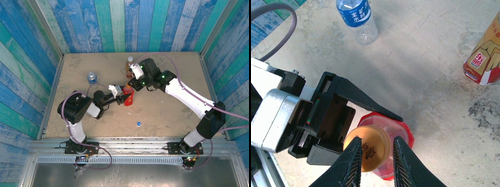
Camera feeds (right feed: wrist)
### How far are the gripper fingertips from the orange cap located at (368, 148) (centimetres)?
1.1 centimetres

